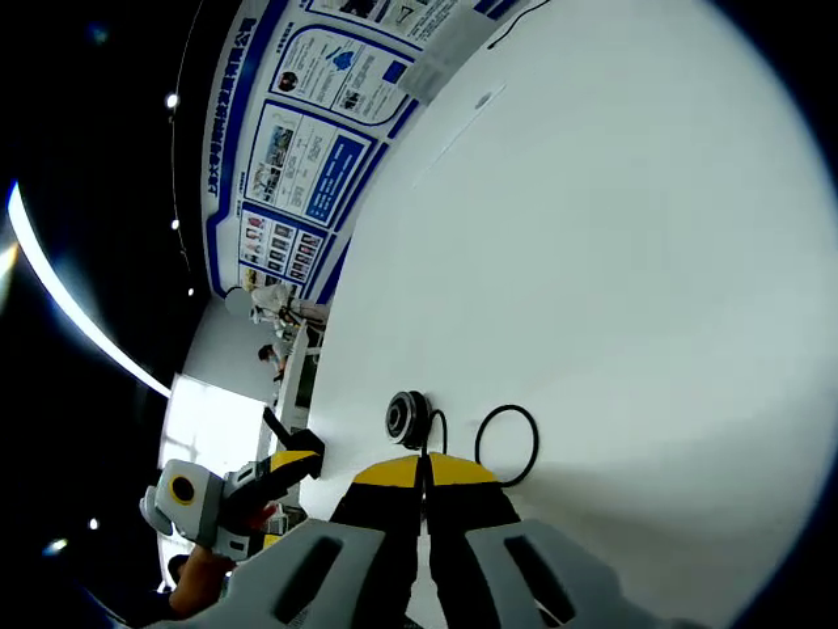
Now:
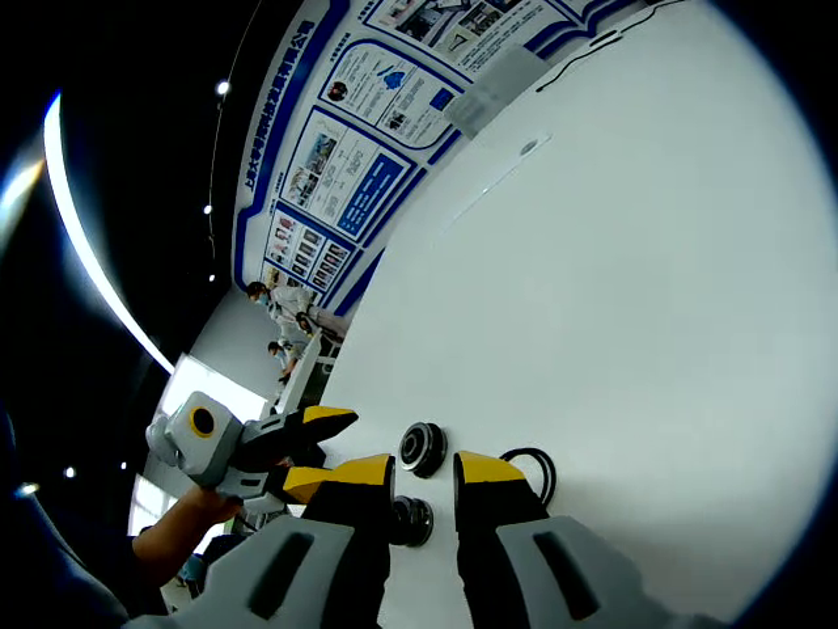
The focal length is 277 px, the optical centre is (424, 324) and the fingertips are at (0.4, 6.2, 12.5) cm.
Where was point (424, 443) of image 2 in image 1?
[407, 412]
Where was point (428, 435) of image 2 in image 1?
[411, 404]
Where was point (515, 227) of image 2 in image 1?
[475, 177]
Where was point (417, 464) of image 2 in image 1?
[403, 436]
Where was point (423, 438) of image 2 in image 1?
[406, 407]
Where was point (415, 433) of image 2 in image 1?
[398, 403]
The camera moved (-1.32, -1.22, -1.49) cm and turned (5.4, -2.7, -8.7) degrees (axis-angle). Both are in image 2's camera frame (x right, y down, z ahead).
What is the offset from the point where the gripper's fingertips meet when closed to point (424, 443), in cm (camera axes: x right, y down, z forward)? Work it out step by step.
In image 1: (407, 412)
Lens distortion: small
Without the rotation = (407, 412) rotated by (-5.4, 2.7, 8.7) degrees = (404, 439)
Parallax in x = 404 - 424 = -20 px
Pixels from centre = 404 - 424 = -20 px
Depth = (focal length * move right - pixels from centre * move ahead) / parallax = (277 * (-1.32) - (-20) * (-1.49)) / (-20) = (-365.64 - 29.8) / (-20) = -395.44 / (-20) = 19.8 cm
Right of the camera ~ 0.0 cm
Down from the camera ~ 9.0 cm
Offset = (right, down, depth) - fingertips = (0.0, 9.0, 19.8) - (0.4, 6.2, 12.5) = (-0.4, 2.8, 7.3) cm
Is that point where the fingertips would close? no
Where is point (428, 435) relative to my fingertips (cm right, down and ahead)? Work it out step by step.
In image 1: (411, 404)
Lens distortion: small
Without the rotation = (411, 404) rotated by (-5.4, 2.7, 8.7) degrees = (409, 431)
Parallax in x = 409 - 428 = -19 px
Pixels from centre = 409 - 424 = -15 px
Depth = (focal length * move right - pixels from centre * move ahead) / parallax = (277 * (-1.32) - (-15) * (-1.49)) / (-19) = (-365.64 - 22.35) / (-19) = -387.99 / (-19) = 20.4 cm
Right of the camera ~ 0.3 cm
Down from the camera ~ 8.6 cm
Offset = (right, down, depth) - fingertips = (0.3, 8.6, 20.4) - (0.4, 6.2, 12.5) = (-0.1, 2.4, 7.9) cm
Is that point where the fingertips would close? no
